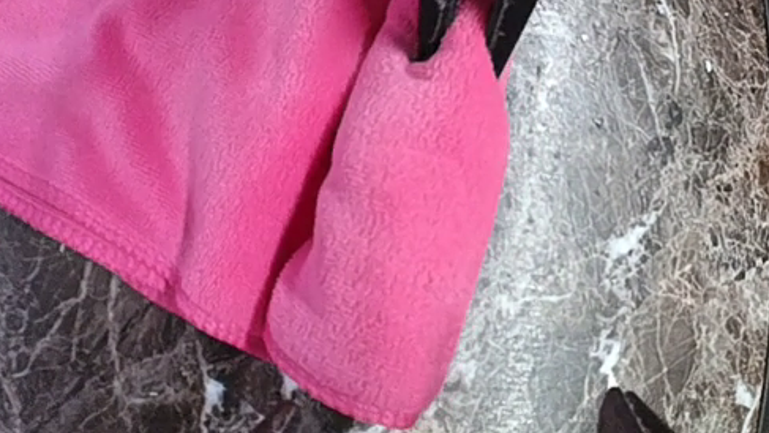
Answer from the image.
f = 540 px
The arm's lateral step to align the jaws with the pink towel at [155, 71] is 9.1 cm left.
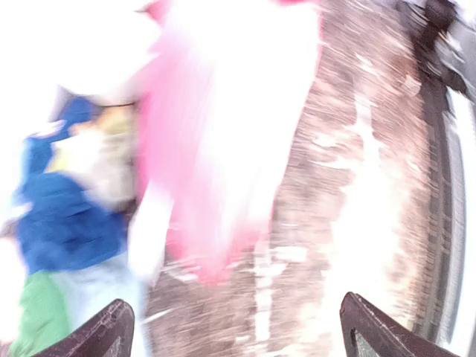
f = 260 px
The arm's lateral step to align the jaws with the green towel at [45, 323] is 26.8 cm left.
